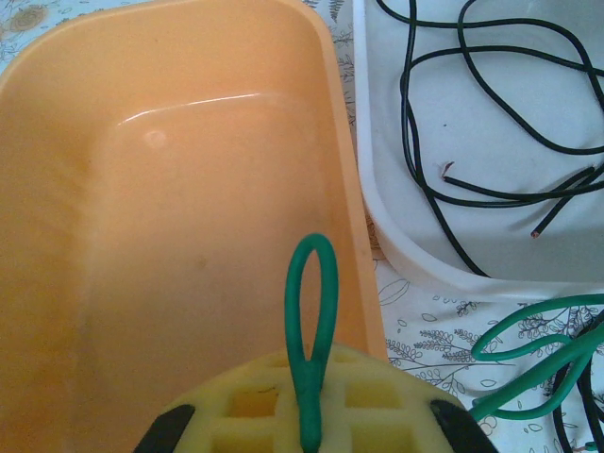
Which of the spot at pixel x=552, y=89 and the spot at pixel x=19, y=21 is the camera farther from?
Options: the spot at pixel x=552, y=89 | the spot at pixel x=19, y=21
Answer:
the spot at pixel x=19, y=21
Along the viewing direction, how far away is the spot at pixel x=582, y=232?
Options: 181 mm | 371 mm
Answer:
181 mm
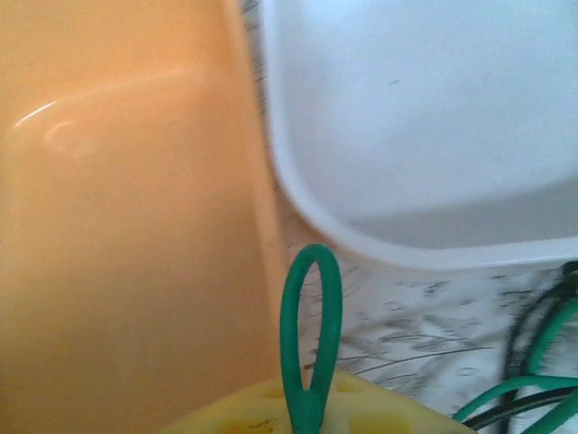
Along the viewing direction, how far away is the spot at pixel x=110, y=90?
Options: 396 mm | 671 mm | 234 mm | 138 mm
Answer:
234 mm
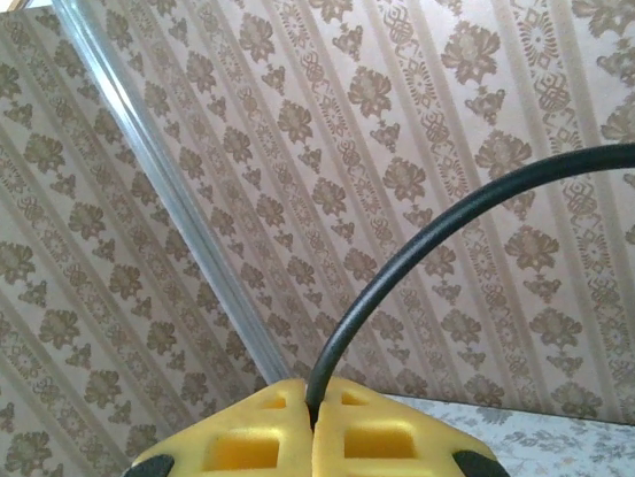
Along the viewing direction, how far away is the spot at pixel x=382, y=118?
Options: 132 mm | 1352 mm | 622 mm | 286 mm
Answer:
622 mm
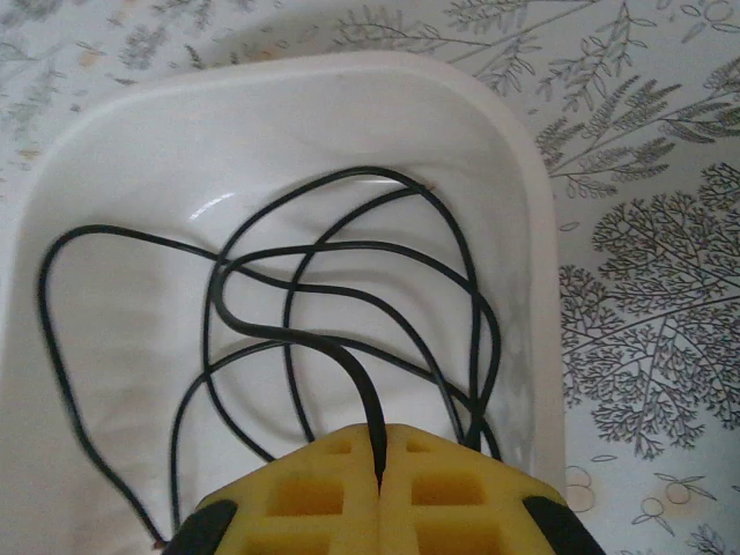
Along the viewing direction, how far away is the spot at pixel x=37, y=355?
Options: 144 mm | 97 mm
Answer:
144 mm
